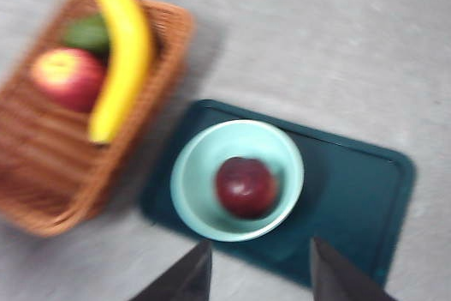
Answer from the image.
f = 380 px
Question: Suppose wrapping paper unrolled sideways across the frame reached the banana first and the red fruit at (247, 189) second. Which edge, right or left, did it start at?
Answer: Left

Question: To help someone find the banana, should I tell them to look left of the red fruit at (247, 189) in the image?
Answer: Yes

